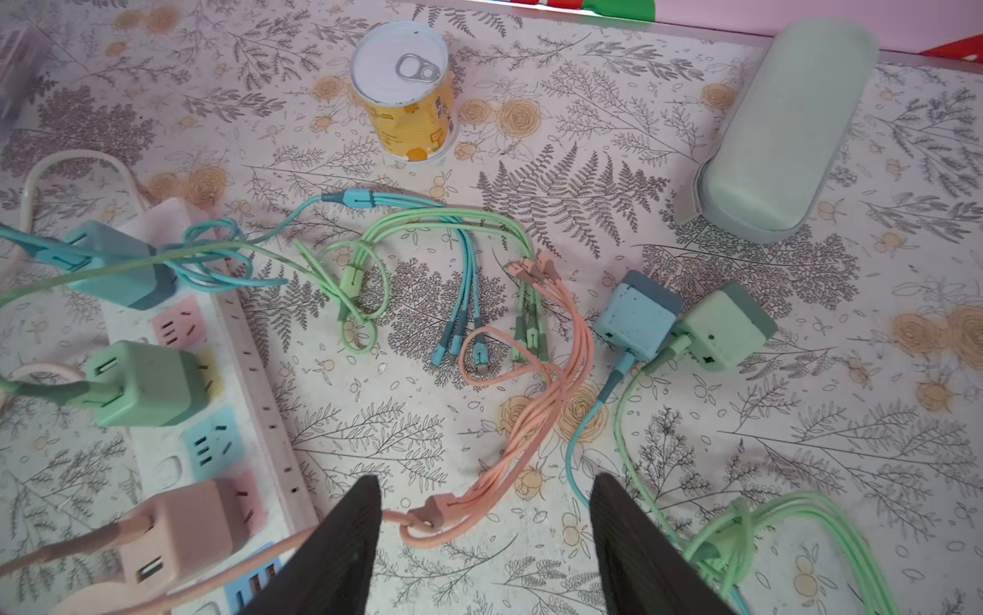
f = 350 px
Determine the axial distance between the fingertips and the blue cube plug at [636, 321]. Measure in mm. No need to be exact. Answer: 135
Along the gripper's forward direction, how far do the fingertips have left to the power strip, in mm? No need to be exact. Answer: 98
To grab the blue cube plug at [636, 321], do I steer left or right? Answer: right
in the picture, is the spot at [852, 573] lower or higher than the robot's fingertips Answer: lower
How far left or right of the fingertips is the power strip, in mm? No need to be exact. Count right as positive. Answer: -158
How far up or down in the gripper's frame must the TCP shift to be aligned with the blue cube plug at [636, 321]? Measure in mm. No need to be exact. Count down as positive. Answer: 27
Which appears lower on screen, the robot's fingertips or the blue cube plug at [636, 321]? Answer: the robot's fingertips
